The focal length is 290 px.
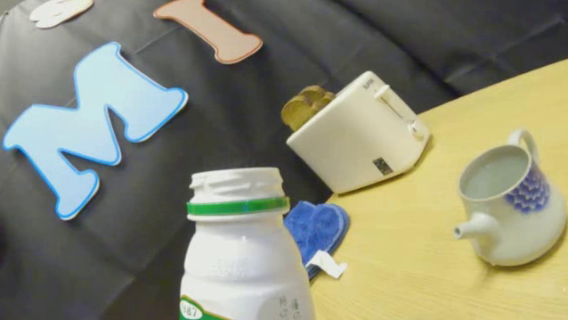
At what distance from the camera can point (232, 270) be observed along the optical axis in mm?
81

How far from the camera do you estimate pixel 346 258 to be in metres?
0.360

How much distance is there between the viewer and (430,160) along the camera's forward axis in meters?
0.411

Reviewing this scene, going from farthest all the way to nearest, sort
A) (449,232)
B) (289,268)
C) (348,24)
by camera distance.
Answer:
(348,24), (449,232), (289,268)

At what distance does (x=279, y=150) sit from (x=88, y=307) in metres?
0.553

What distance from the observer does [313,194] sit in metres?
0.619

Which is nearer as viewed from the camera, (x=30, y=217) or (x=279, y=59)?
(x=30, y=217)

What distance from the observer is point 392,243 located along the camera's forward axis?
0.318 meters

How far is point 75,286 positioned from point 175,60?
60.7 cm

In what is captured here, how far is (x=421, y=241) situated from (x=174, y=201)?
0.435 metres

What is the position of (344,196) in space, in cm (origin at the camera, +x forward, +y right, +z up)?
(57.2, 12.6, -8.1)

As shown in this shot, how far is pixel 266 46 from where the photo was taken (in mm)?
691

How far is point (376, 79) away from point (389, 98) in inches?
1.67

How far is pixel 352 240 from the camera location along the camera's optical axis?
15.41 inches

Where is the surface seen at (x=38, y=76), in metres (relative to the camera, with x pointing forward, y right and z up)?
(0.486, -0.582, 0.283)

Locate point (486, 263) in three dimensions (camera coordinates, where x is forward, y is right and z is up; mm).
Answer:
(177, 172, -83)

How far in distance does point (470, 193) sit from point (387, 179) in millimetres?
308

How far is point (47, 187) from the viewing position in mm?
432

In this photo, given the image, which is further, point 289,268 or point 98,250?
point 98,250

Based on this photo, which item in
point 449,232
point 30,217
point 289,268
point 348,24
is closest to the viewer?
point 289,268

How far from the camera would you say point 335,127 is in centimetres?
45.5

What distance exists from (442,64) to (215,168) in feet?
2.121

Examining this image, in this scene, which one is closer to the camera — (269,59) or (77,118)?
(77,118)
